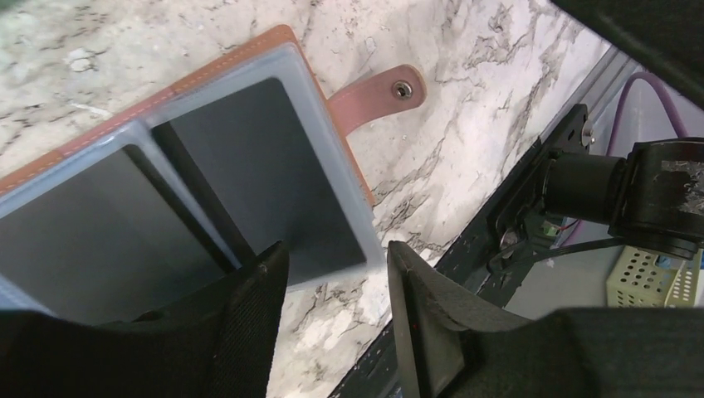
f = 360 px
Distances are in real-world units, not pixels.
The spot at x=254, y=372 and the spot at x=91, y=259 sit about 7.4 cm from each other.
From the viewpoint of this photo, the spot at x=612, y=116 is 46.3 cm away.
The spot at x=159, y=315 and the spot at x=649, y=167 sit about 33.9 cm from each other.
Seen from the camera, of the spot at x=254, y=372 and the spot at x=672, y=105 the further one is the spot at x=672, y=105.
Between the spot at x=612, y=116 and the spot at x=672, y=105, the distance is 13.4 cm.
